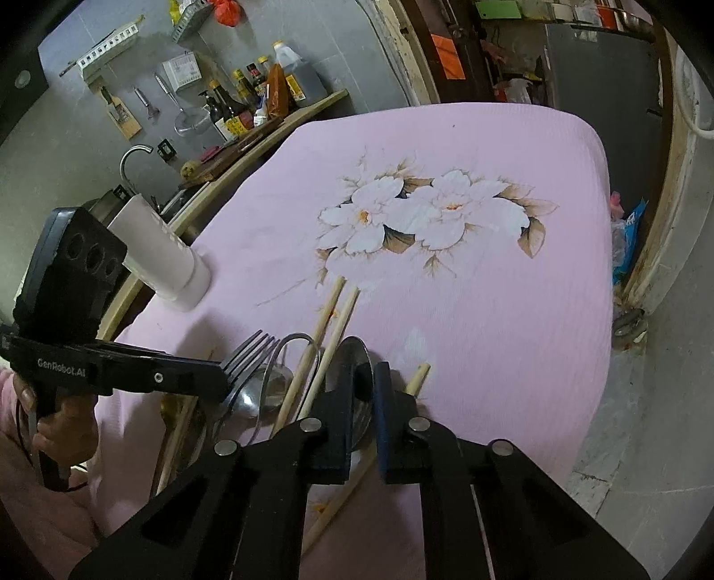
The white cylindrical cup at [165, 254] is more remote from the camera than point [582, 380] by 13.2 centimetres.
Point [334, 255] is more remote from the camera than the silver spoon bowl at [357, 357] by 7.3 centimetres.
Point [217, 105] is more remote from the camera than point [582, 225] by 58.1 centimetres.
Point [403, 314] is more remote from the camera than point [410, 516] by 6.0 centimetres.
